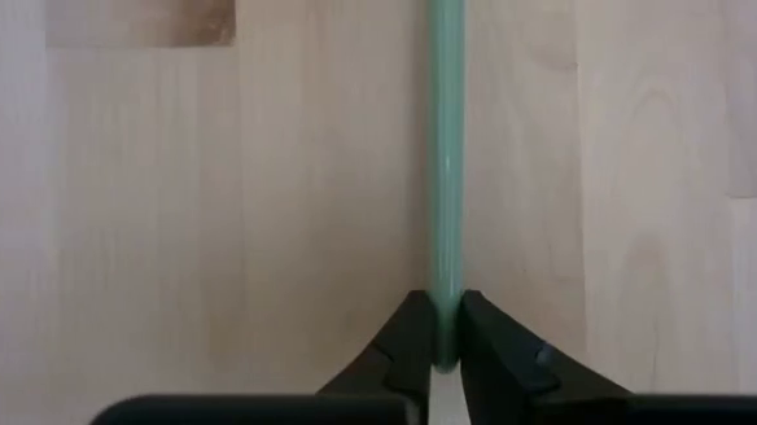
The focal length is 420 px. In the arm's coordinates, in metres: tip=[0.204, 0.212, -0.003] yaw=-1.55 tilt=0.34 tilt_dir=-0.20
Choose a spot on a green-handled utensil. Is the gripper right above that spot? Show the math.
Green-handled utensil: at (443, 156)
Spot straight below the gripper: (438, 302)
Offset right in the picture ≈ 0.001 m
Offset up in the picture ≈ 0.039 m
Picture right, in the arm's axes = (cos(yaw), sin(yaw)) = (cos(-1.55), sin(-1.55)) = (0.021, -1.000)
Picture up, in the arm's axes = (-sin(yaw), cos(yaw)) = (1.000, 0.021)
Move = offset right × picture right + offset up × picture up = 0.001 × (0.021, -1.000) + 0.039 × (1.000, 0.021) = (0.039, 0.000) m
Goal = tip + move = (0.204, 0.212) + (0.039, 0.000) = (0.243, 0.212) m
Length of the move = √(0.039² + 0.000²) = 0.039 m
Lined up (within 0.02 m)? 0.039 ≥ 0.02, so no
